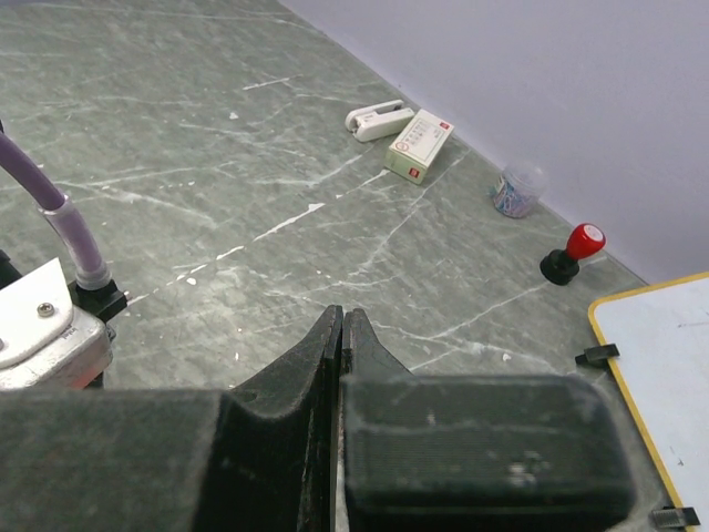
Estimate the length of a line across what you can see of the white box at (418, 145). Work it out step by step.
Real size ~ 5.4 cm
Endpoints: (400, 134), (435, 156)
Apparent size = sqrt((435 - 400)**2 + (156 - 134)**2) = 41 px
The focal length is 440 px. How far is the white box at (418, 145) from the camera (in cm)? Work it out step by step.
Depth = focal length * real size / apparent size = 440 * 5.4 / 41 = 58.0 cm
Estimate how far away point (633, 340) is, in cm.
44.2
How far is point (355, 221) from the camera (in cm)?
50.2
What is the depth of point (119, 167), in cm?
46.0
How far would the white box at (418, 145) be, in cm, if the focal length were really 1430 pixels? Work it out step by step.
Depth = focal length * real size / apparent size = 1430 * 5.4 / 41 = 188.3 cm
